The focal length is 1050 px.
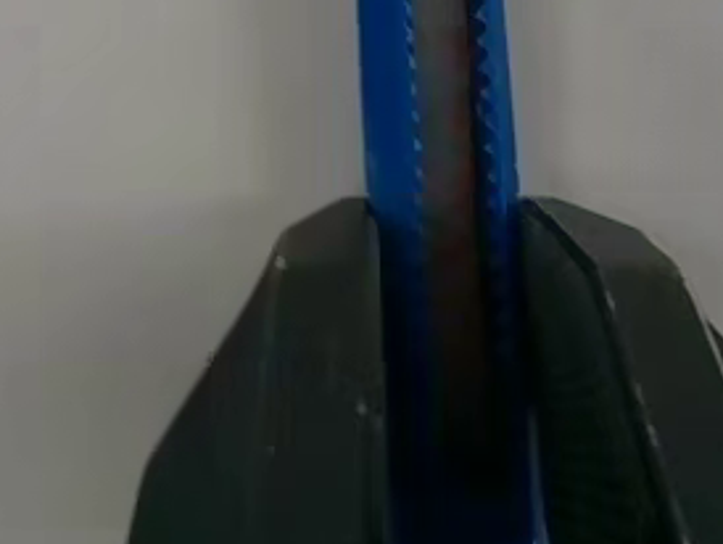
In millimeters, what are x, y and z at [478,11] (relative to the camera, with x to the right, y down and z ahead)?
(11, -25, 98)

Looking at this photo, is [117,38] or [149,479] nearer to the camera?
[149,479]

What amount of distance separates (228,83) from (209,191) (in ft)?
0.039

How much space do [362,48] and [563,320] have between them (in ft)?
0.114

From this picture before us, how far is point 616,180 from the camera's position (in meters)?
0.113

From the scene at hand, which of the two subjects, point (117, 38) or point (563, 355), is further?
point (117, 38)

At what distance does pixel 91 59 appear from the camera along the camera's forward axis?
10.8cm

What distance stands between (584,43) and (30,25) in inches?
2.37

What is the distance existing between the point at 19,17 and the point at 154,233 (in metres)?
0.027

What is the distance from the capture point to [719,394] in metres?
0.068

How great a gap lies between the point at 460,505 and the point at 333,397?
0.028m

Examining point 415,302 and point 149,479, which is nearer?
point 149,479

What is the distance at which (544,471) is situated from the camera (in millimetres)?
86

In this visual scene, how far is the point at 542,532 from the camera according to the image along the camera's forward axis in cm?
9.3

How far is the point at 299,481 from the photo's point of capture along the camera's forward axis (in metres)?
0.063

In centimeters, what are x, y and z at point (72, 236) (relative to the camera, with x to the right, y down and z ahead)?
(-2.9, -0.4, 10.4)

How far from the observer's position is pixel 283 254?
8.1 centimetres

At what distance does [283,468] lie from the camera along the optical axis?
0.210 ft

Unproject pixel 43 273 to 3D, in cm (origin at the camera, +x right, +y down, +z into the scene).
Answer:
(-3.1, 0.0, 10.3)

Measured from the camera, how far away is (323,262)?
0.079m

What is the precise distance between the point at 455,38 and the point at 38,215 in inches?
1.76
